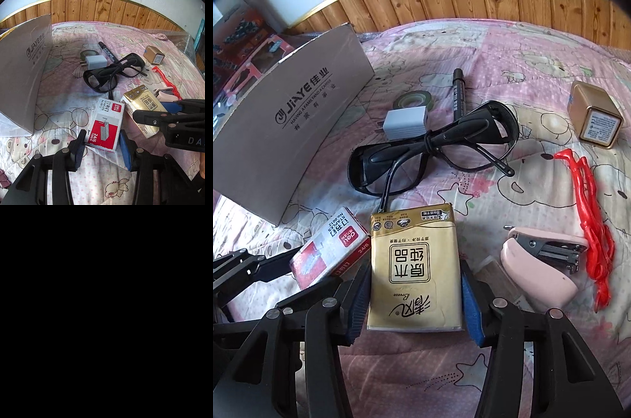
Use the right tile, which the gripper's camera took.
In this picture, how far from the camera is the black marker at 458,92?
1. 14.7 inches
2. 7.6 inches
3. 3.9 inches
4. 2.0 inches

2. 7.6 inches

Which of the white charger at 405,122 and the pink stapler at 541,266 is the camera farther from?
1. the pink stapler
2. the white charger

2. the white charger

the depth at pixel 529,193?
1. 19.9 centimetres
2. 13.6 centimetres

2. 13.6 centimetres

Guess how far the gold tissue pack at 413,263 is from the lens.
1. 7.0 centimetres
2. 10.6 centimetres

2. 10.6 centimetres

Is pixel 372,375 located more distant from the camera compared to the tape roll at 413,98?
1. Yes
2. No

2. No

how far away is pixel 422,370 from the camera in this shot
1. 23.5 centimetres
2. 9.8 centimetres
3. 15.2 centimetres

2. 9.8 centimetres

